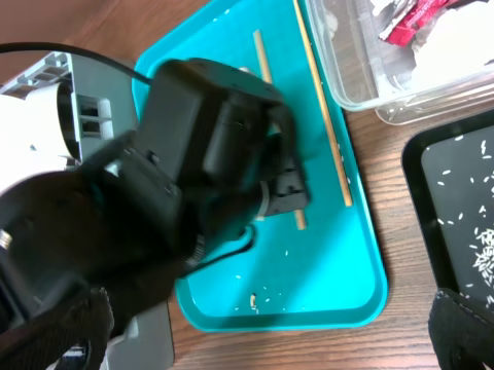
Would a 0.2 m advance of the TCP along its approach vector fall short of the wooden chopstick at pixel (327,118)? (Y/N)
Y.
How far sideways must you move the gripper to be aligned with the wooden chopstick at pixel (327,118)? Reply in plain English.
0.061 m to the right to line up with the wooden chopstick at pixel (327,118).
